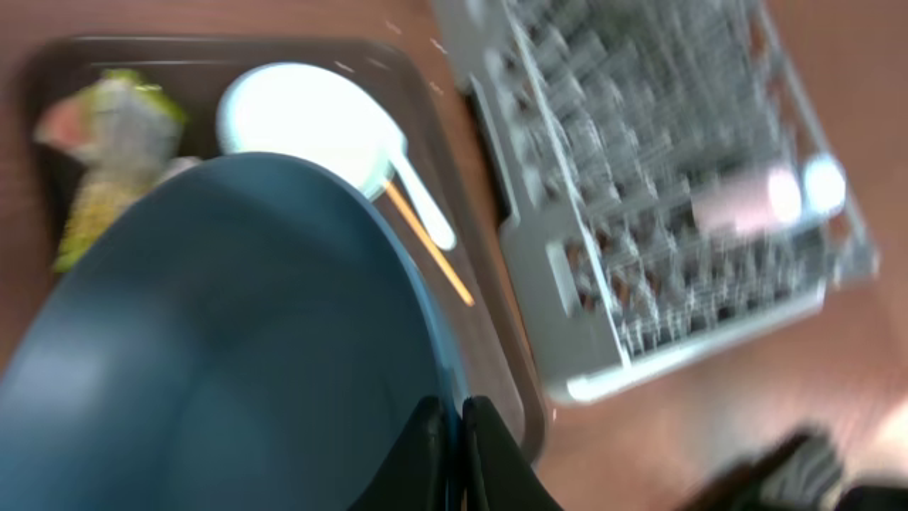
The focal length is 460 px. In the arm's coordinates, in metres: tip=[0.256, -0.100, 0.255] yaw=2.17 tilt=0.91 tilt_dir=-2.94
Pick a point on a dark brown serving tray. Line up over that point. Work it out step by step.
Dark brown serving tray: at (193, 64)
Where the gripper would land: (280, 424)
Gap right in the image ≈ -0.103 m
Gap up in the image ≈ 0.260 m
Image right, in the arm's axes = (cos(yaw), sin(yaw)) = (cos(2.17), sin(2.17)) = (-0.564, 0.826)
Image up, in the arm's axes = (-sin(yaw), cos(yaw)) = (-0.826, -0.564)
Move = gap right * image right + gap up * image up = -0.103 * (-0.564, 0.826) + 0.260 * (-0.826, -0.564) = (-0.157, -0.232) m
Goal = tip + move = (0.256, -0.100) + (-0.157, -0.232) = (0.099, -0.332) m
Distance to move = sqrt((-0.157)^2 + (-0.232)^2) = 0.280 m
Already lined up (within 0.02 m)? 0.280 >= 0.02, so no
